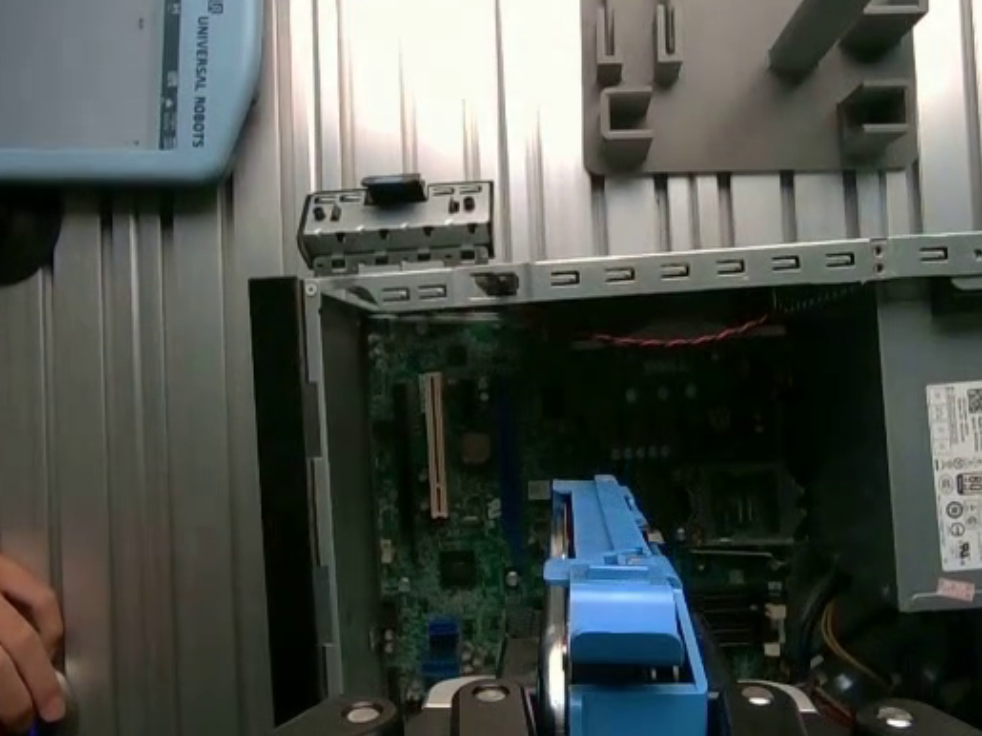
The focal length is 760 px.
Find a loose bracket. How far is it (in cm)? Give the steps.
Position in the image: (399, 225)
Edge pixels: (298, 230), (490, 214)
Apparent size = sqrt((490 - 298)^2 + (230 - 214)^2) = 193 px
True size ≈ 8.9 cm
Distance from the camera = focal length * true size / apparent size = 760 * 8.9 / 193 = 35.0 cm
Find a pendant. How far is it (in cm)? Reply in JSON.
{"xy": [94, 20], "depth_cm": 45.8}
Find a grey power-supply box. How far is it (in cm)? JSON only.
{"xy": [981, 475], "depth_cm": 31.1}
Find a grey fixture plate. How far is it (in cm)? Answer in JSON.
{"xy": [761, 20], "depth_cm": 47.1}
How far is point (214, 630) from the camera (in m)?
0.47
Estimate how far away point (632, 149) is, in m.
0.45
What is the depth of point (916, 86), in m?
0.47
